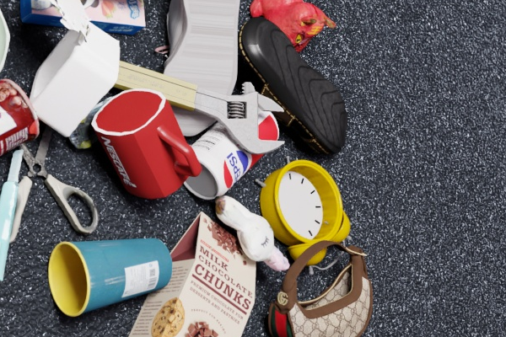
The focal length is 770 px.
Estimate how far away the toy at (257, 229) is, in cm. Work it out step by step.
Edge pixels: (224, 195), (280, 271)
True size across the line of sight ≈ 11.4 cm
Size in pixels = √((280 - 224)² + (271 - 195)²) = 94 px
Distance = focal length × true size / size in pixels = 770 × 11.4 / 94 = 93.4 cm
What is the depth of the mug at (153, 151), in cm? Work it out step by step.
Edge pixels: (118, 93), (171, 194)
True size across the line of sight ≈ 12.7 cm
Size in pixels = √((171 - 118)² + (194 - 93)²) = 114 px
Distance = focal length × true size / size in pixels = 770 × 12.7 / 114 = 85.8 cm
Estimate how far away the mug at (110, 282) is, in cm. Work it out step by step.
Edge pixels: (48, 280), (171, 274)
True size across the line of sight ≈ 13.5 cm
Size in pixels = √((171 - 48)² + (280 - 274)²) = 123 px
Distance = focal length × true size / size in pixels = 770 × 13.5 / 123 = 84.5 cm
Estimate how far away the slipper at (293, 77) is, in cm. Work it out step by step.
Edge pixels: (239, 34), (344, 143)
True size across the line of sight ≈ 20.5 cm
Size in pixels = √((344 - 239)² + (143 - 34)²) = 151 px
Distance = focal length × true size / size in pixels = 770 × 20.5 / 151 = 104.5 cm
